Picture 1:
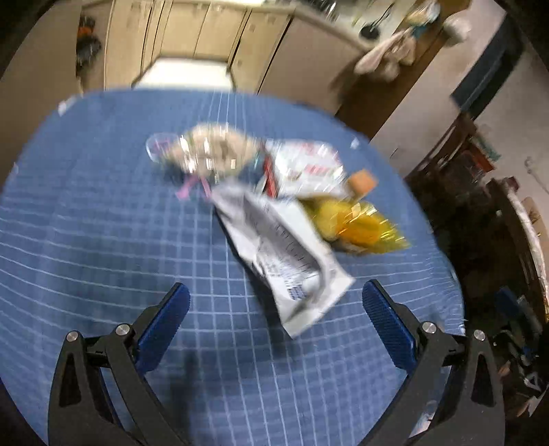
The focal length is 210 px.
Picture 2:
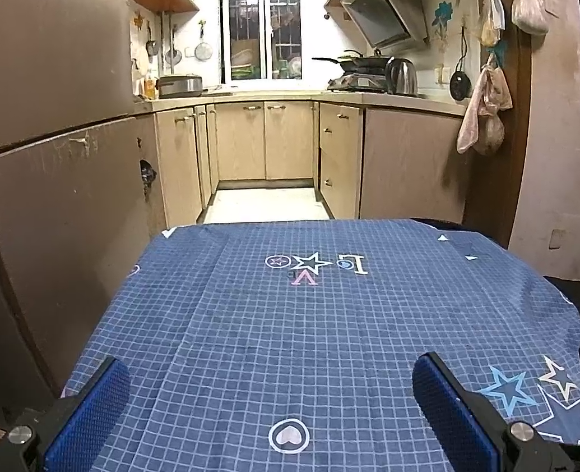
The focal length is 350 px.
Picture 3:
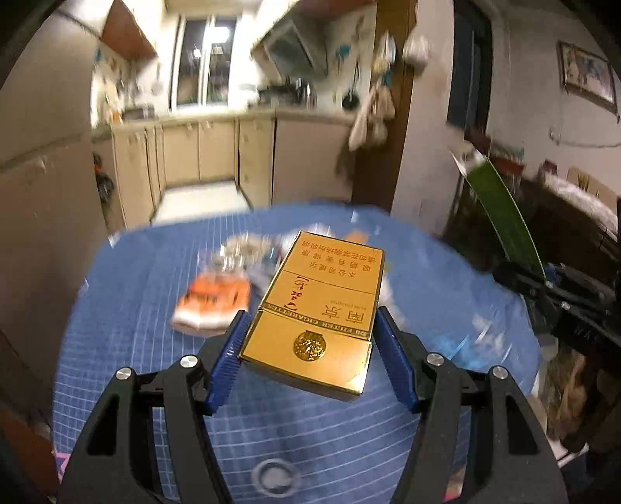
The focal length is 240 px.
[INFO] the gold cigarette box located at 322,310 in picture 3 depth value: 4.4 in
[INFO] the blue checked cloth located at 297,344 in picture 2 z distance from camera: 14.9 in
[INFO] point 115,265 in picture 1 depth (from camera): 4.6 in
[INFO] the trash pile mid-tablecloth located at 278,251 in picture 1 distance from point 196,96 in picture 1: 10.9 in
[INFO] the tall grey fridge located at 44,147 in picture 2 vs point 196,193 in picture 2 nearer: the tall grey fridge located at 44,147 in picture 2
